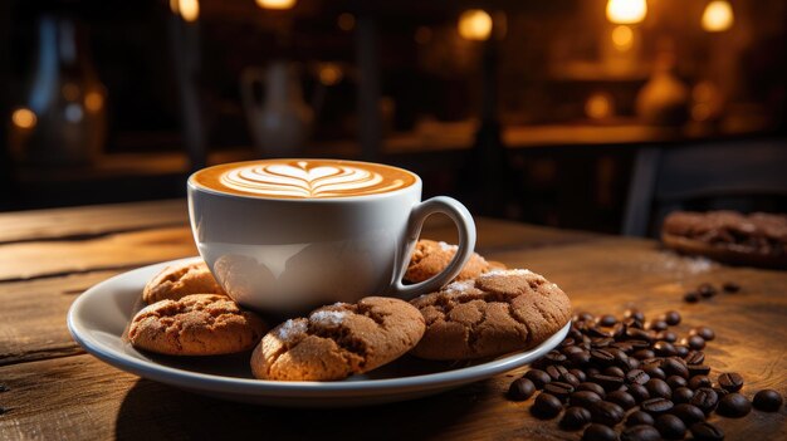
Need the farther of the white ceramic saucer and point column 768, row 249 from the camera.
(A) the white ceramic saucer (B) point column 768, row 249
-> B
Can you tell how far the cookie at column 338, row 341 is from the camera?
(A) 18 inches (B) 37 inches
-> A
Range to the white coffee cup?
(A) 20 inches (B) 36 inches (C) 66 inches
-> A
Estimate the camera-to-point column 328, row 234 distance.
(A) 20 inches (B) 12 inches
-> A
